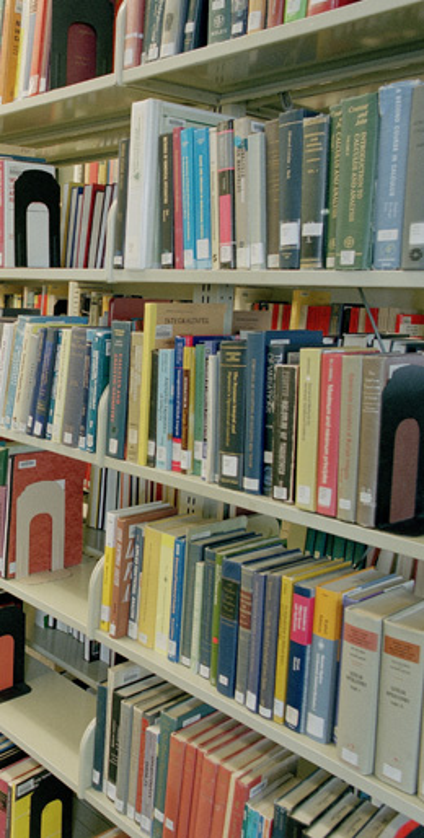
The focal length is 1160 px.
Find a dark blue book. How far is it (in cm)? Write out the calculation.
Location: (291, 185)
Endpoints: (289, 268), (294, 110)
Apparent size = sqrt((294 - 289)^2 + (268 - 110)^2) = 158 px
Real size: about 23.2 cm
Depth = focal length * real size / apparent size = 1160 * 23.2 / 158 = 170.3 cm
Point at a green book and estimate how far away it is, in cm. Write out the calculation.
Location: (357, 181)
Endpoints: (353, 269), (364, 93)
Apparent size = sqrt((364 - 353)^2 + (269 - 93)^2) = 176 px
Real size: about 24.2 cm
Depth = focal length * real size / apparent size = 1160 * 24.2 / 176 = 159.5 cm
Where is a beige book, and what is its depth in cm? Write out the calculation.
Location: (362, 675)
Endpoints: (351, 765), (375, 597)
Apparent size = sqrt((375 - 351)^2 + (765 - 597)^2) = 170 px
Real size: about 23.8 cm
Depth = focal length * real size / apparent size = 1160 * 23.8 / 170 = 162.4 cm
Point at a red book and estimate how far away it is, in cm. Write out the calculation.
Location: (328, 434)
Endpoints: (326, 514), (331, 352)
Apparent size = sqrt((331 - 326)^2 + (514 - 352)^2) = 162 px
Real size: about 23.1 cm
Depth = focal length * real size / apparent size = 1160 * 23.1 / 162 = 165.4 cm
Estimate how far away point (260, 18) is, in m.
1.771
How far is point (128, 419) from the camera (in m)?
2.056
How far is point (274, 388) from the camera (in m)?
1.753
